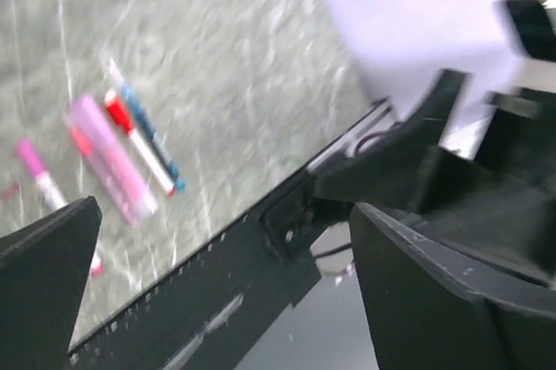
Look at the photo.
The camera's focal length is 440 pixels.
The approach-axis offset between the TCP and the pink cap seen at x=32, y=161 is 5 inches.
Measured sideways from the fingers, the position of the pink cap seen at x=32, y=161 is 6 inches left.
To center on the red cap seen at x=118, y=112, the arm must translate left.
Moving straight along its axis, the tool tip reaches the level of the red cap seen at x=118, y=112 after 8 inches.
